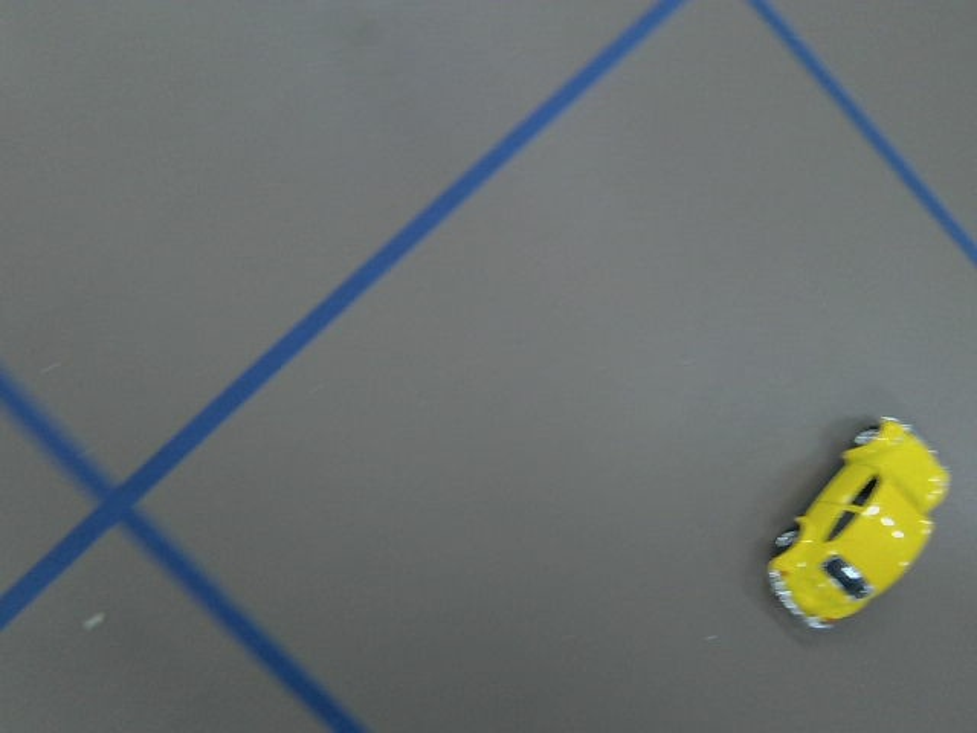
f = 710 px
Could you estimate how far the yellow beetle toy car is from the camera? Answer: 0.336 m
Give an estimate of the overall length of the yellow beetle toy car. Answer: 0.107 m
